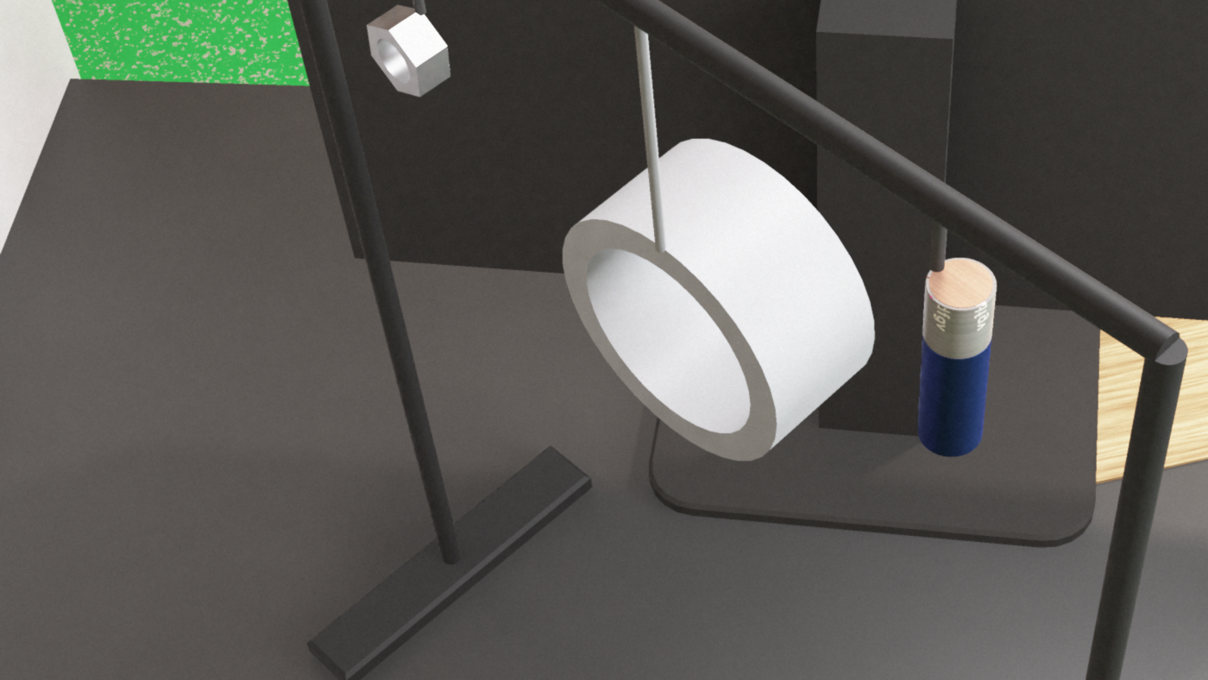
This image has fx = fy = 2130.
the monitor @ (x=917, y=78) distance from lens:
0.878 metres
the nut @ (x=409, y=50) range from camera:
0.698 metres
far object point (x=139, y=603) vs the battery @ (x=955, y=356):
point (x=139, y=603)
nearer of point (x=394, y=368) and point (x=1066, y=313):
point (x=394, y=368)
